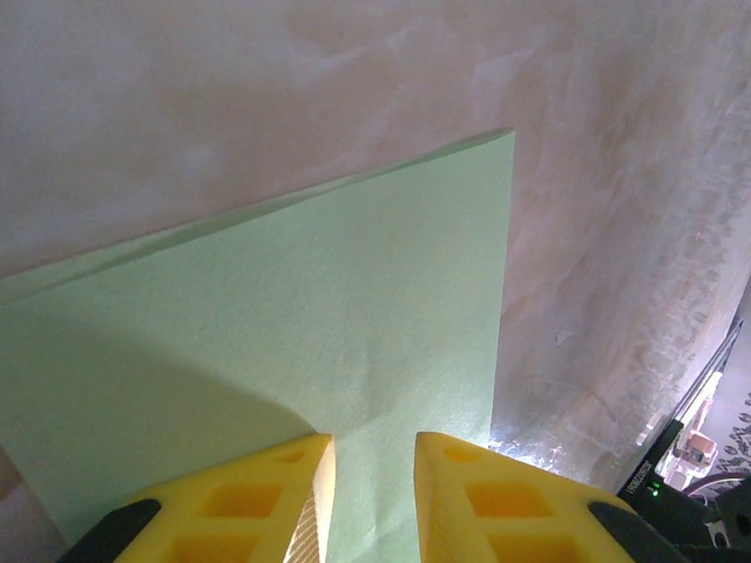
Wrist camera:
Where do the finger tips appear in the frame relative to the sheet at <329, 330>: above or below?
below

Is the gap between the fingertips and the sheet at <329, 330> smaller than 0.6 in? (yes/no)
no

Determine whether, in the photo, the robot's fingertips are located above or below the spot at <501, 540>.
above

